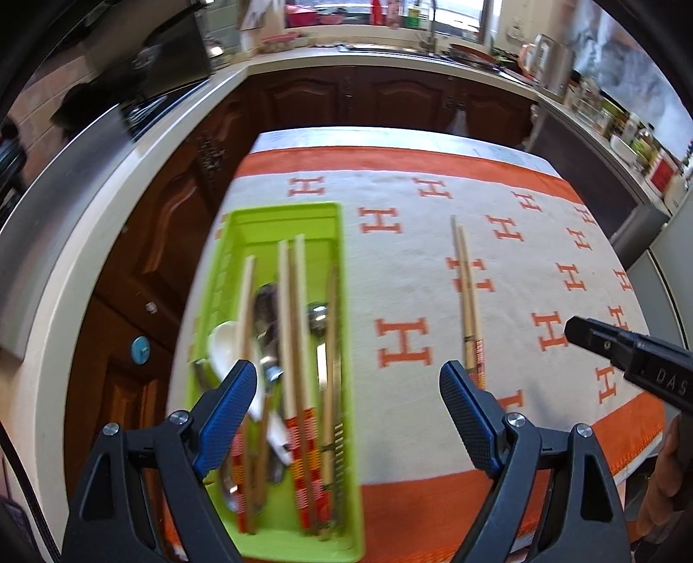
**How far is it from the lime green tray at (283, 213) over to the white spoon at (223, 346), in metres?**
0.144

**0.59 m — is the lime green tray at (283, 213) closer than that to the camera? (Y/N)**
Y.

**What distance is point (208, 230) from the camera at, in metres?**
0.529

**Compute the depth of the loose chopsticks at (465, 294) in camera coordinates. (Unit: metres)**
0.250

